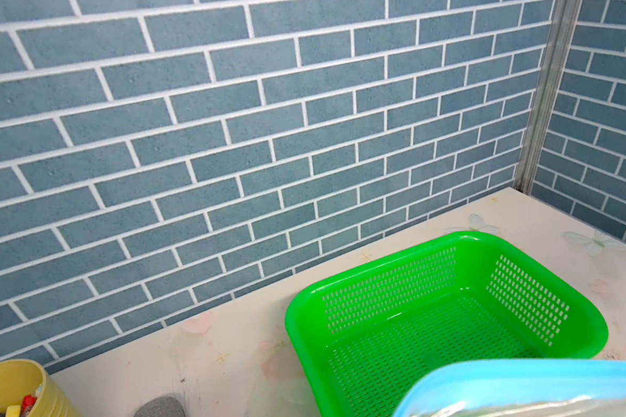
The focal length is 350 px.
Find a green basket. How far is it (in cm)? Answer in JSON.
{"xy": [455, 301], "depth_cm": 61.1}
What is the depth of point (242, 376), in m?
0.526
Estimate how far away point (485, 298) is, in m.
0.594
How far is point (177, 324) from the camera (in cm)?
61.2
